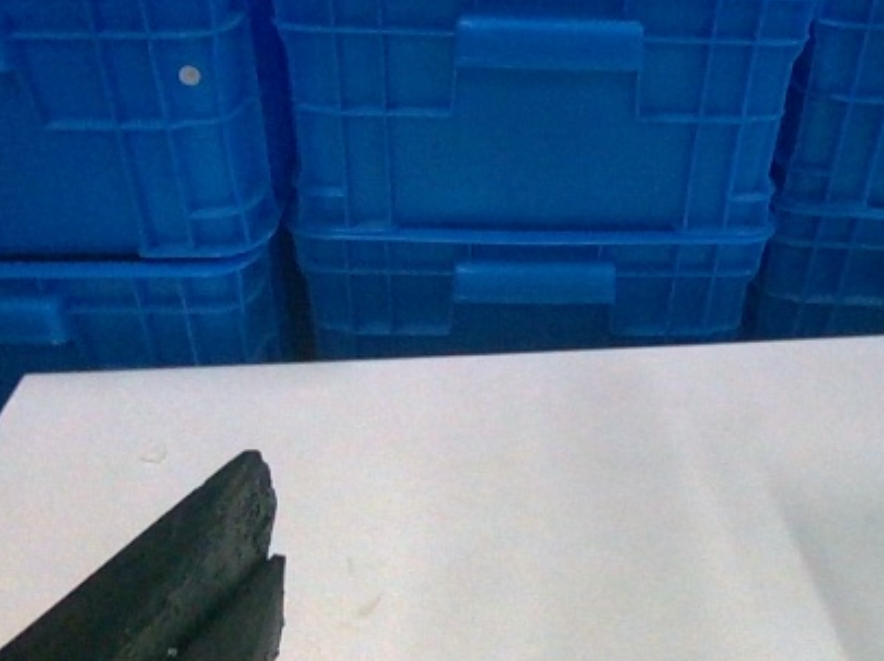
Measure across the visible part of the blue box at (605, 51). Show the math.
True size: about 29.1 cm
Edges: (289, 51), (797, 51)
Apparent size = 797 - 289 = 508 px
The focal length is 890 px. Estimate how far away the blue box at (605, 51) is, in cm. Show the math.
Depth = focal length * true size / apparent size = 890 * 29.1 / 508 = 51.0 cm
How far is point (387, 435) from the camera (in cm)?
47.4
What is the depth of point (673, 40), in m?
0.500
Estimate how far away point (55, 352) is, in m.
0.522
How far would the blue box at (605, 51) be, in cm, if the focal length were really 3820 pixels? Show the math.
Depth = focal length * true size / apparent size = 3820 * 29.1 / 508 = 218.8 cm
